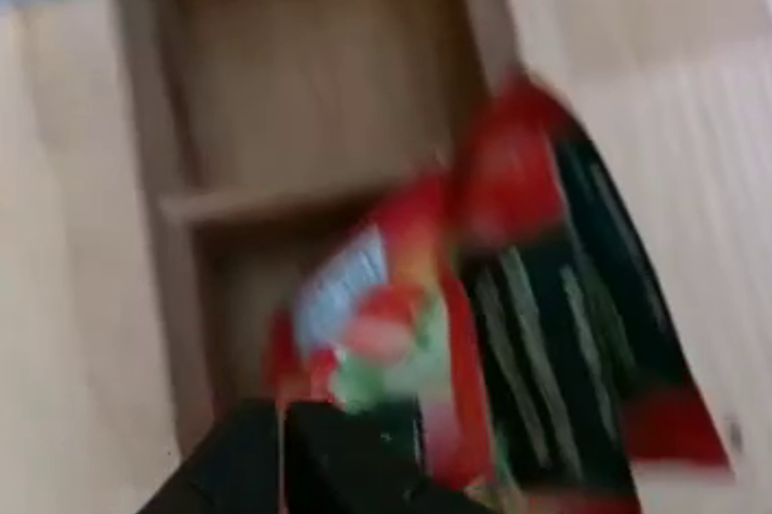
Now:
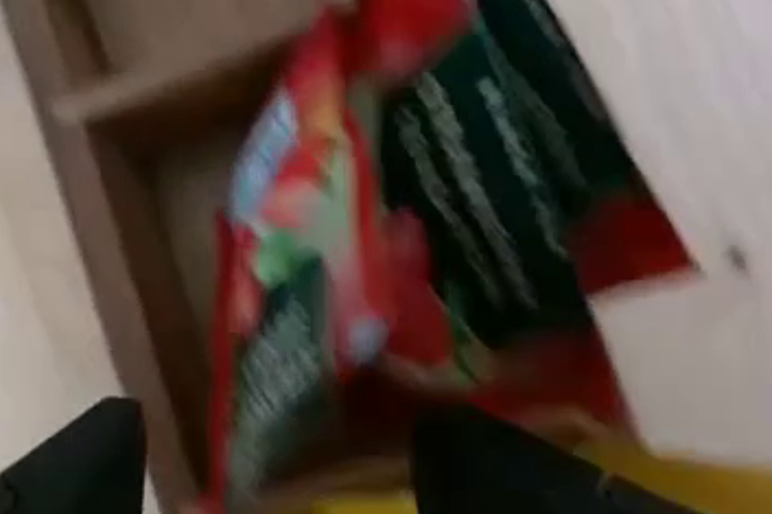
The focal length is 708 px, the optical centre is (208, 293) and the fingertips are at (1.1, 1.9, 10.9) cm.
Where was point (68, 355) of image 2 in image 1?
[110, 417]
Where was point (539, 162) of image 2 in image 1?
[603, 348]
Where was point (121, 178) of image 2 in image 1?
[205, 278]
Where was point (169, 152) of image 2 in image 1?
[243, 256]
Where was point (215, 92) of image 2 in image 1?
[308, 222]
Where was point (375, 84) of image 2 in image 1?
[463, 247]
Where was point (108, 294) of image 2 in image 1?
[188, 384]
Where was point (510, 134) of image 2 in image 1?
[582, 319]
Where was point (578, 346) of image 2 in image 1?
out of view
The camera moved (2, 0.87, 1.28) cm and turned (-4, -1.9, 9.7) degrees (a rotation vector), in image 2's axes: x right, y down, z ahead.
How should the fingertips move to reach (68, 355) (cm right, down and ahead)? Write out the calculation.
Match in image 1: (110, 417)
Lens distortion: small
Without the rotation = (110, 417) rotated by (4, 1.9, -9.7) degrees = (152, 379)
Disparity in x = 152 - 68 = 84 px
Pixels from centre = 152 - 208 = -56 px
Depth = (focal length · move right - pixels from centre · move ahead) / disparity = (708 · 2 - (-56) · 1.28) / 84 = (1416 - (-71.68)) / 84 = 1487.68 / 84 = 17.7 cm
Right of the camera = (x - centre x) · depth / focal length = (68 - 208) · 17.7 / 708 = -3.5 cm
Down from the camera = (y - centre y) · depth / focal length = (355 - 293) · 17.7 / 708 = 1.5 cm
From the fingertips = (right, down, depth) - fingertips = (-3.5, 1.5, 17.7) - (1.1, 1.9, 10.9) = (-4.6, -0.4, 6.8) cm
Between the fingers? no
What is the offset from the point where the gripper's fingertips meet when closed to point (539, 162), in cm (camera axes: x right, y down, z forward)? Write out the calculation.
Match in image 1: (603, 348)
Lens distortion: small
Without the rotation = (603, 348) rotated by (4, 1.9, -9.7) degrees = (634, 229)
Disparity in x = 634 - 539 = 95 px
Pixels from centre = 634 - 208 = 426 px
Depth = (focal length · move right - pixels from centre · move ahead) / disparity = (708 · 2 - 426 · 1.28) / 95 = (1416 - 545.28) / 95 = 870.72 / 95 = 9.2 cm
Right of the camera = (x - centre x) · depth / focal length = (539 - 208) · 9.2 / 708 = 4.3 cm
Down from the camera = (y - centre y) · depth / focal length = (162 - 293) · 9.2 / 708 = -1.7 cm
From the fingertips = (right, down, depth) - fingertips = (4.3, -1.7, 9.2) - (1.1, 1.9, 10.9) = (3.2, -3.6, -1.7) cm
Between the fingers? no
